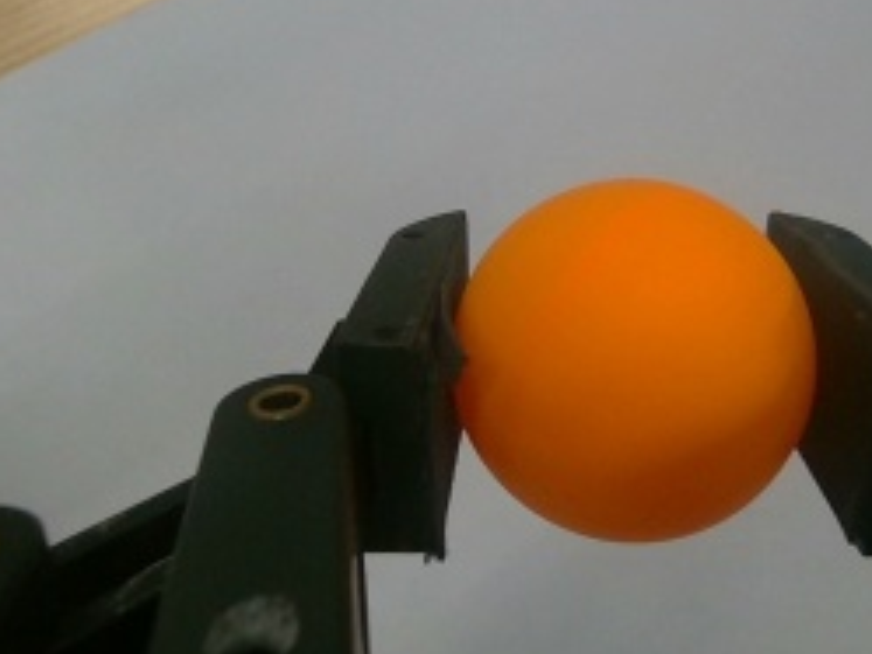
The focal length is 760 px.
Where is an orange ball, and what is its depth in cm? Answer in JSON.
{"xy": [635, 327], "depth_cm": 8.0}
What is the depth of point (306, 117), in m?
0.267
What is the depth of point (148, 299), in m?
0.233
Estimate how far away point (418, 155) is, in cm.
26.6
